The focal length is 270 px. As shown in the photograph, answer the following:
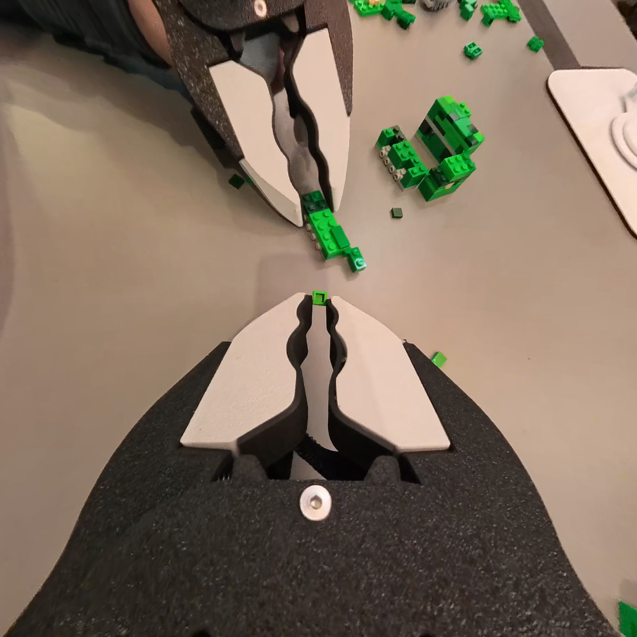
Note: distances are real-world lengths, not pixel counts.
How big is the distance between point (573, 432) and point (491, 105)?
313 millimetres

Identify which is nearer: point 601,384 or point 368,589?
point 368,589

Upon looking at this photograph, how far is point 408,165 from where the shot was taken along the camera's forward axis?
8.61 inches

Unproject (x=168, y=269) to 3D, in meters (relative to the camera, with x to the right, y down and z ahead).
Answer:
(-0.096, -0.031, 0.170)

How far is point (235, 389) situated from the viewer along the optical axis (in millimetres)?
77

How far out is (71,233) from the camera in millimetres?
164

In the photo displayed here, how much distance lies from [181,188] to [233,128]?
0.063 meters

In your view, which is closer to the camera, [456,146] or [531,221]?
[456,146]

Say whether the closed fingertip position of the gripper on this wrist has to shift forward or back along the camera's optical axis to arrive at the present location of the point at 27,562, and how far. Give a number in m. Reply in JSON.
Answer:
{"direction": "back", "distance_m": 0.019}

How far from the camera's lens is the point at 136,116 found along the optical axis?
19.2 centimetres

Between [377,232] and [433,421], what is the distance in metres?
0.170

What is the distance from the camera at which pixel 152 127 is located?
19.2 cm

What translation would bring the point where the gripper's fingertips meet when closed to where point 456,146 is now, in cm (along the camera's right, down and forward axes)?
(11.2, -13.1, 7.4)

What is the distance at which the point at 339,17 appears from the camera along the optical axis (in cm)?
14.2

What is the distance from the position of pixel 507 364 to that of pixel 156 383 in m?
0.241

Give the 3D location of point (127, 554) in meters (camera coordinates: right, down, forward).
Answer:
(-0.031, 0.038, 0.043)

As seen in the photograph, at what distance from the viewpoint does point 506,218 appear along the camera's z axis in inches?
9.46

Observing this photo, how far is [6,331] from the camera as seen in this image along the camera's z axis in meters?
0.145

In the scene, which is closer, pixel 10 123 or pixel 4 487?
pixel 4 487

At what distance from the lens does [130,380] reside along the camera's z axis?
151mm

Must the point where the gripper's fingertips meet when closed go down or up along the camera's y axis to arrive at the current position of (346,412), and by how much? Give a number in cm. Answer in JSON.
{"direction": "down", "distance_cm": 3.5}

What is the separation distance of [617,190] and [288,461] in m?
0.409

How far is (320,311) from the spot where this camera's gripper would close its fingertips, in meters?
0.041

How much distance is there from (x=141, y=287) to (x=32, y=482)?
0.110 meters

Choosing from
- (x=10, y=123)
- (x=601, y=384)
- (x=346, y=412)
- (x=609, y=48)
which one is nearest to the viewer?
(x=346, y=412)

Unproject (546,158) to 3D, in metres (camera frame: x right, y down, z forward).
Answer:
(0.232, -0.163, 0.272)

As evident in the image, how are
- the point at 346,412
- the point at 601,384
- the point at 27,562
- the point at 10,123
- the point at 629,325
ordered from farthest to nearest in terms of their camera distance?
the point at 629,325 > the point at 601,384 > the point at 10,123 > the point at 27,562 > the point at 346,412
